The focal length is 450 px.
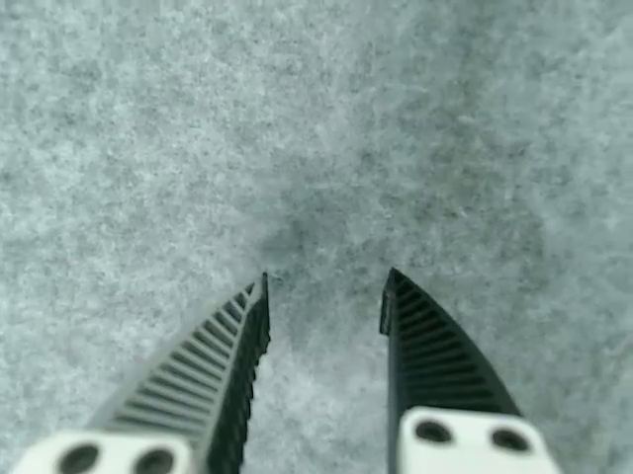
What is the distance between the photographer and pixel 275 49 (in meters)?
0.125

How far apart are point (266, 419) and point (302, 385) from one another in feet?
0.051

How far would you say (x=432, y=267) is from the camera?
13.8 cm

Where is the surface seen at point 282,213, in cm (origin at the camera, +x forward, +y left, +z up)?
(13.2, 0.7, 0.5)

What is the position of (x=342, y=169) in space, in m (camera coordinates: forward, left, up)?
(0.132, -0.011, 0.018)

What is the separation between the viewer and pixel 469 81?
0.427 feet

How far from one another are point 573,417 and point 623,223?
65 millimetres

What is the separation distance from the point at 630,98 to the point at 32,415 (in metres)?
0.205

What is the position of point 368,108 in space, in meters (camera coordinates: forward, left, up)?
(0.129, -0.018, 0.036)

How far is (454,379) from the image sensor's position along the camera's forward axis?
8.9 cm

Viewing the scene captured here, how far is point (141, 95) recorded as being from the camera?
12.5 centimetres

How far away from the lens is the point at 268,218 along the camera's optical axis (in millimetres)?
132

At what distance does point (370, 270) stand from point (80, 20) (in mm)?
106

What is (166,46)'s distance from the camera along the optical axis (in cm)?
12.3

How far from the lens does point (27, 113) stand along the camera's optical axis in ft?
0.405

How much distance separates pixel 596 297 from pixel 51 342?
0.168 meters

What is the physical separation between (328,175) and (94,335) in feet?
0.276

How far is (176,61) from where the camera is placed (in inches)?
4.88
